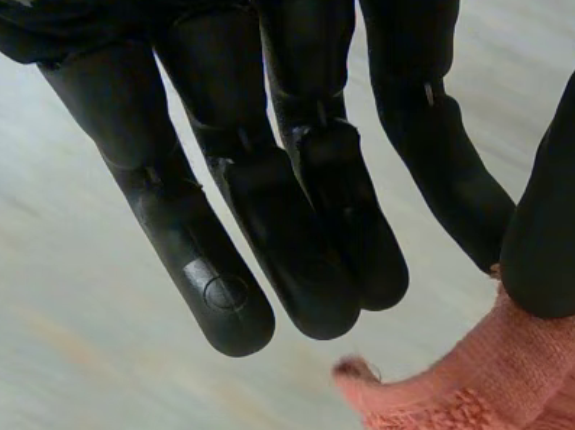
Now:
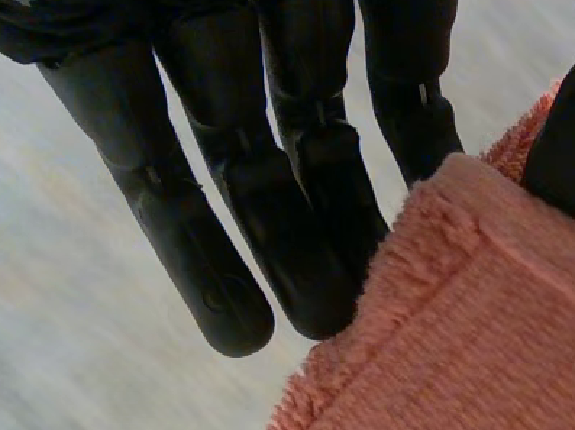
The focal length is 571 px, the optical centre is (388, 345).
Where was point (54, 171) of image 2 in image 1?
[240, 393]
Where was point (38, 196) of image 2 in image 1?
[228, 423]
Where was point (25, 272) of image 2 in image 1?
out of view
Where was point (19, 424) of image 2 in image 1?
out of view
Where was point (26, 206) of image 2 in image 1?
out of view
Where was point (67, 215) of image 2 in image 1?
out of view
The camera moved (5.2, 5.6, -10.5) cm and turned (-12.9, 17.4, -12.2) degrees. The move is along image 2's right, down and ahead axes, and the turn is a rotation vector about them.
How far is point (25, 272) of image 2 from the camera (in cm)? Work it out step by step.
In image 1: out of view, so can't triangulate
Depth by eye ≈ 50.2 cm
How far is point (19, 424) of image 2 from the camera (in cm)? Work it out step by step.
In image 1: out of view, so can't triangulate
Depth by eye ≈ 50.2 cm
